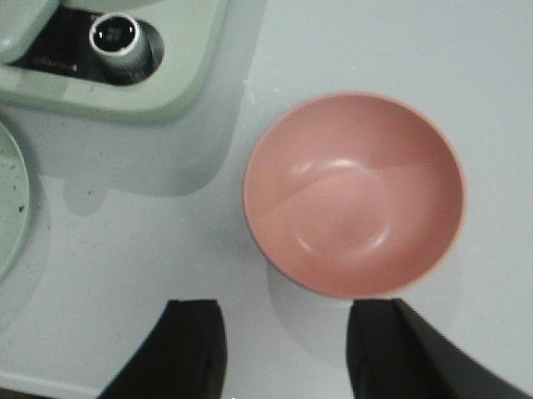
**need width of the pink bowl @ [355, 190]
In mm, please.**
133

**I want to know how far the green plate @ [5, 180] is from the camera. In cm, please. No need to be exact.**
33

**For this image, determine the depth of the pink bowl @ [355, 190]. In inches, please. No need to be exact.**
13

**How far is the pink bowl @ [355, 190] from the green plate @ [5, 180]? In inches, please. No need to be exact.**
10

